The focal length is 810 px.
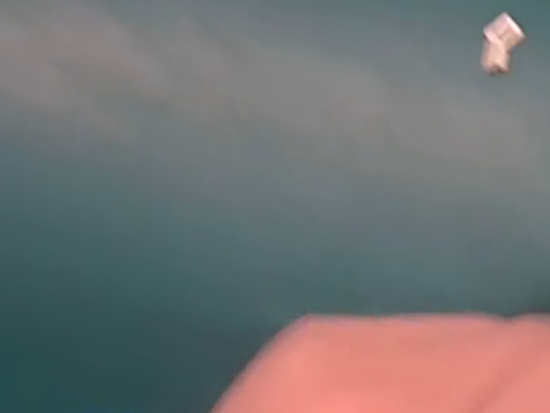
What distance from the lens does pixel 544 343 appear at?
11.4 centimetres

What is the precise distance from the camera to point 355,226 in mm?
200

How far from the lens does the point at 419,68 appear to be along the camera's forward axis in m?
0.203

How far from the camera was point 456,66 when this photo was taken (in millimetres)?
199

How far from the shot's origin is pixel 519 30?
0.642 feet

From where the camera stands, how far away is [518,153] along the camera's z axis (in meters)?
0.190

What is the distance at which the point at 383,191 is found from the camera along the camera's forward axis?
198 mm

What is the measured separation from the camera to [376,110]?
0.667ft

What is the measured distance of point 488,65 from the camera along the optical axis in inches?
7.71
